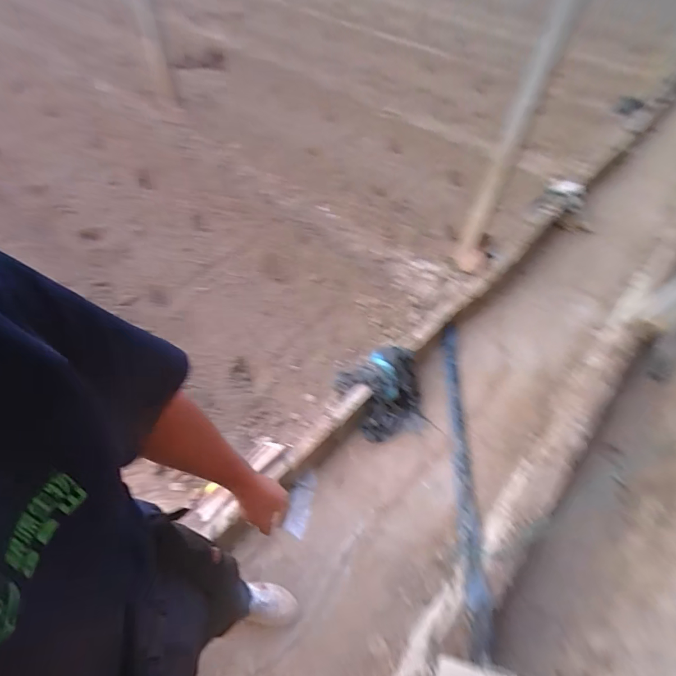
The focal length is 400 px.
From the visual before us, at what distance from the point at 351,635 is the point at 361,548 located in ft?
0.794

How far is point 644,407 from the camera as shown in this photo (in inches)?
63.84

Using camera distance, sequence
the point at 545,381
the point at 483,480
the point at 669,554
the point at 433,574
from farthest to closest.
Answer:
1. the point at 545,381
2. the point at 483,480
3. the point at 433,574
4. the point at 669,554

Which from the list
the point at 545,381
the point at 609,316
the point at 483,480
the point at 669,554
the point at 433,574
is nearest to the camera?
the point at 669,554

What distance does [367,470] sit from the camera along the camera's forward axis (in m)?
1.480

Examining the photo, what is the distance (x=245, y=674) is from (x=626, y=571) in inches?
43.75

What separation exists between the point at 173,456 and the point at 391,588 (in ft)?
3.397

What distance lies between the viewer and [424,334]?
1.797 m

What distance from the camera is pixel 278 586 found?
122.2 cm

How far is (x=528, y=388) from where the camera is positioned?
1.818 meters

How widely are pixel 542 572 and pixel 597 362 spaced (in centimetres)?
104.9

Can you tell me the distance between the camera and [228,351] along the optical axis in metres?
1.922

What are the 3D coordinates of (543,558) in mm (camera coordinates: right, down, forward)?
(633, 680, 1191)

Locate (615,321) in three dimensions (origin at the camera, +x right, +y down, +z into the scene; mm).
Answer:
(1426, -80, 2055)

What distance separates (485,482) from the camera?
4.772 ft

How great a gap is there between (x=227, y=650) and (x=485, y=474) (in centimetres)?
102.2

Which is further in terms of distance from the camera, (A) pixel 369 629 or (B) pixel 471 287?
(B) pixel 471 287

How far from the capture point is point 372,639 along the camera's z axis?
44.63 inches

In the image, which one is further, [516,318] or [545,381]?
[516,318]

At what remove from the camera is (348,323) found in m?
2.170

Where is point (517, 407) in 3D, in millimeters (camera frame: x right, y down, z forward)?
(791, 309, 1735)

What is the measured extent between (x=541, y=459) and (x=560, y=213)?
1.697m

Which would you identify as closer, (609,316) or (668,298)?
(668,298)
